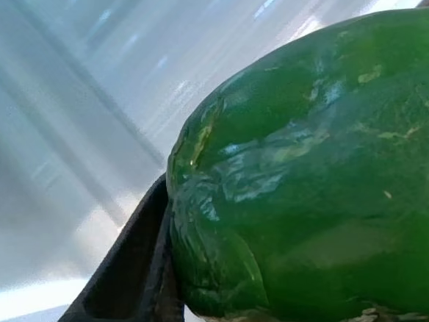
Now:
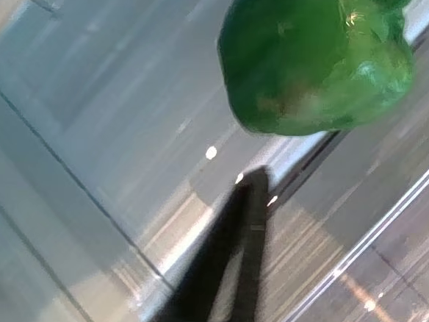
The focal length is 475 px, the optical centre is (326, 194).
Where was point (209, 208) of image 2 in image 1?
hidden
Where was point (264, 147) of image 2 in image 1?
hidden
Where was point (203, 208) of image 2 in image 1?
hidden
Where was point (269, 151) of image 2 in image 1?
hidden
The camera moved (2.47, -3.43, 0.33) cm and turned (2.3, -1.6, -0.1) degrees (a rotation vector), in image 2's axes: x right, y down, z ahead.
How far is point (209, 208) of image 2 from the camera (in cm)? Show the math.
Match in image 1: hidden, so can't triangulate
Depth by eye ≈ 26.8 cm
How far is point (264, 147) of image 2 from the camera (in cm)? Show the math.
Match in image 1: hidden, so can't triangulate
Depth by eye ≈ 26.4 cm
